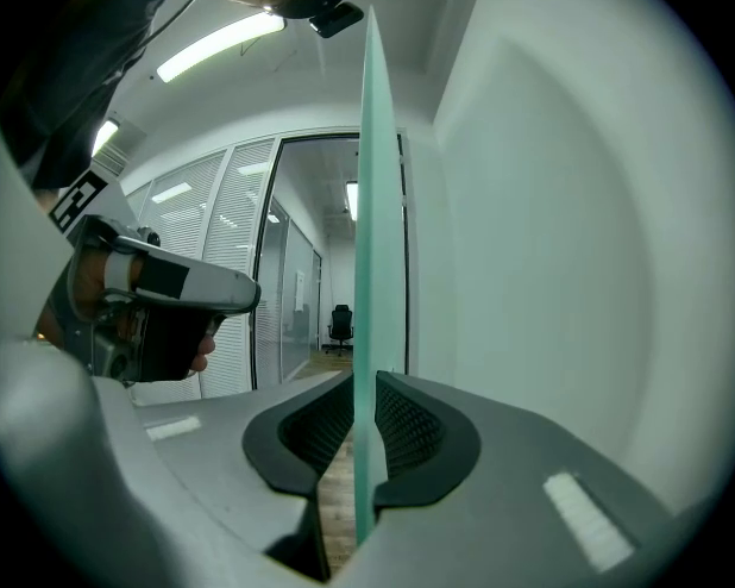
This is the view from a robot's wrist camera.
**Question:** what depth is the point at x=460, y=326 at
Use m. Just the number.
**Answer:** 0.78

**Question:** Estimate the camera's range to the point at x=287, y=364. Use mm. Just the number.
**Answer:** 2201

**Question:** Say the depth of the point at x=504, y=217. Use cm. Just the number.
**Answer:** 49

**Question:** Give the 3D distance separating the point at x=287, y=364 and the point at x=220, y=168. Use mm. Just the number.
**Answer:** 2250

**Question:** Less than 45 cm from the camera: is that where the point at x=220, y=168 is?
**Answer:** No.

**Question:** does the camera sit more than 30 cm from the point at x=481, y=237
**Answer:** Yes.

